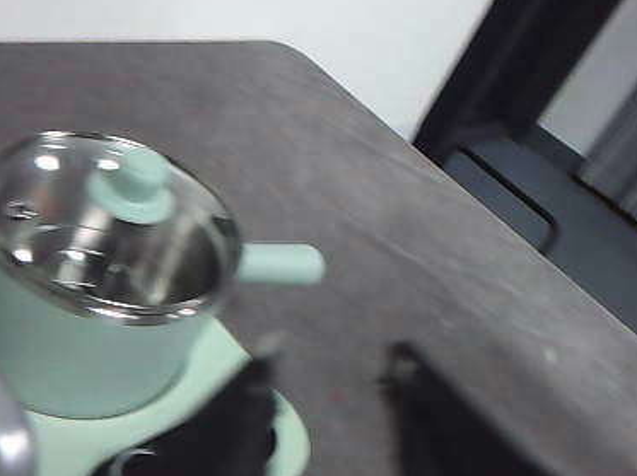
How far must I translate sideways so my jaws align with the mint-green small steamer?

Left by 0.132 m.

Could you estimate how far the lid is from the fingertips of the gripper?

0.364 m.

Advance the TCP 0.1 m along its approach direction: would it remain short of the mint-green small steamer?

Yes.

